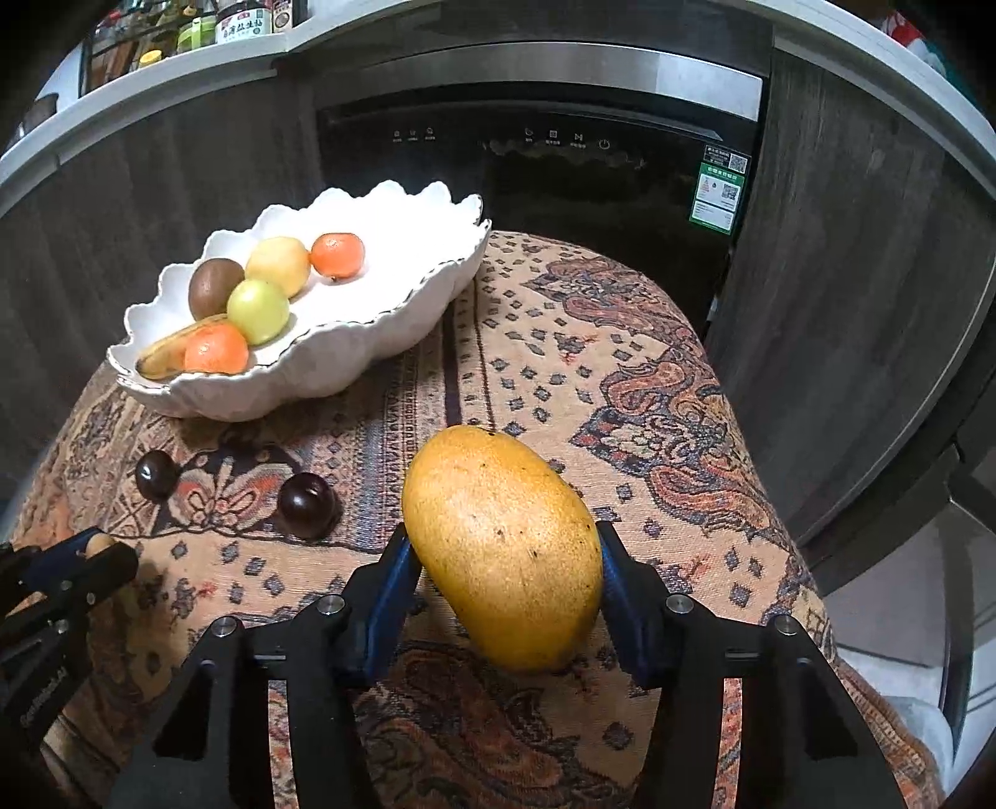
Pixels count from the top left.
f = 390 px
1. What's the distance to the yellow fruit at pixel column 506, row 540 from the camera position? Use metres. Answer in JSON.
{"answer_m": 0.092}
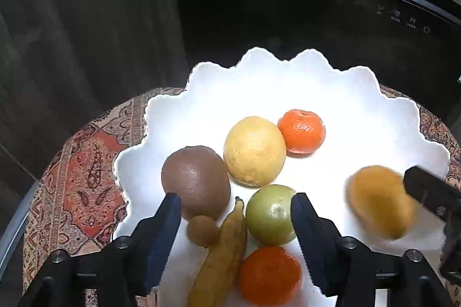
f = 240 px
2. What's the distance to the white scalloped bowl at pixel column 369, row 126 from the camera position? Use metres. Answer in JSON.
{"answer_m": 0.223}
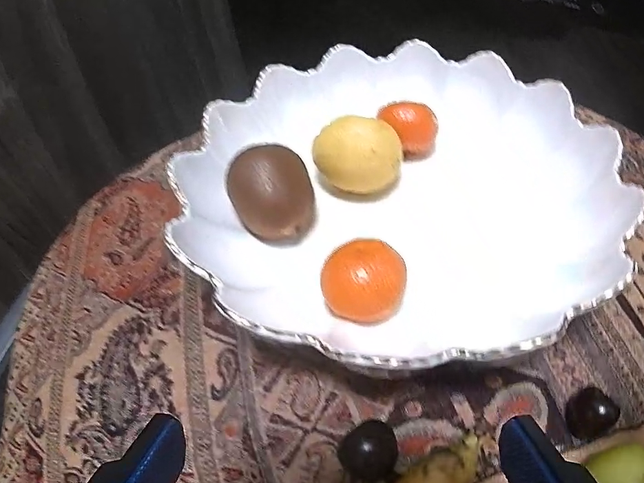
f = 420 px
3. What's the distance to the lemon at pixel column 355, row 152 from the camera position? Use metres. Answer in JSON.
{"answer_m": 0.255}
